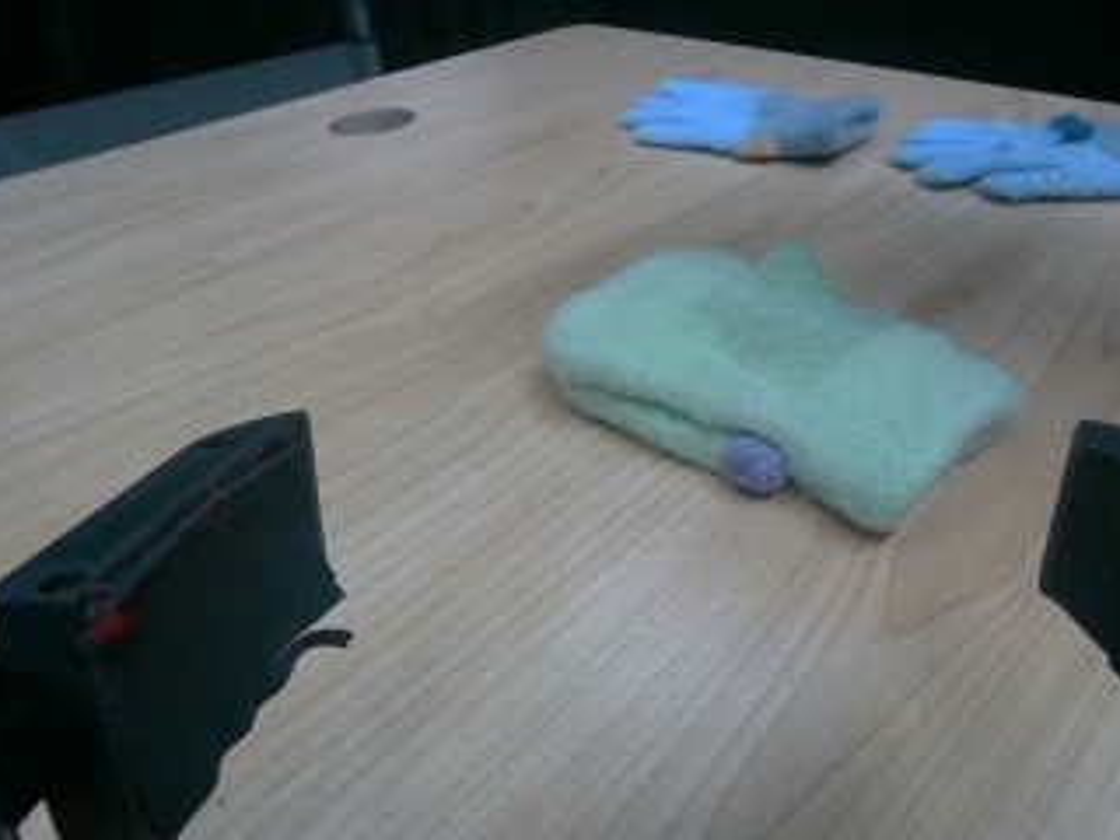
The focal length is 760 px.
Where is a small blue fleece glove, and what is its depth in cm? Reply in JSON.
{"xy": [754, 124], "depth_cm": 36.3}
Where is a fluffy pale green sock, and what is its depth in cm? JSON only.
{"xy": [712, 351], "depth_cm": 19.7}
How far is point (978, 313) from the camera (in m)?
0.241
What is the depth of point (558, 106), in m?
0.440
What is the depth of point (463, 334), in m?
0.247
